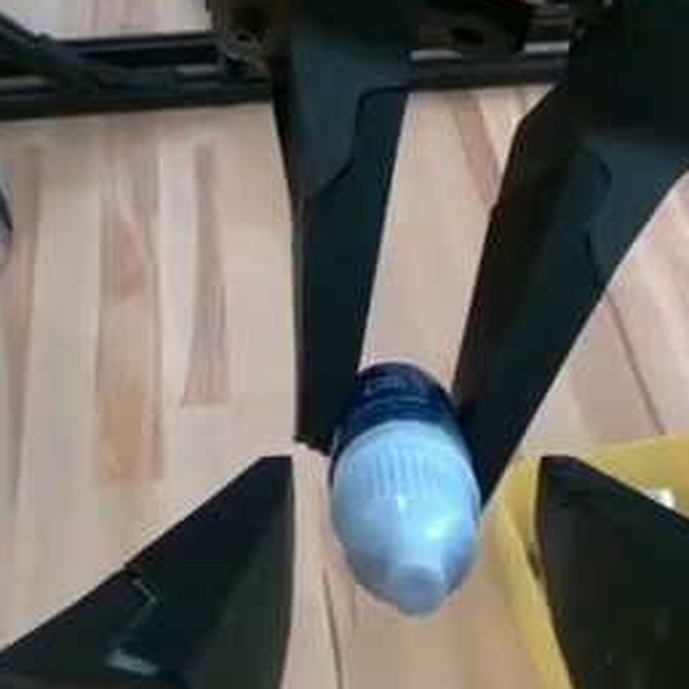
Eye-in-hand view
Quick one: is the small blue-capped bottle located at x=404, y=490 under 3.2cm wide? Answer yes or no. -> yes
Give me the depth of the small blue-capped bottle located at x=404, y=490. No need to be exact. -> 10cm
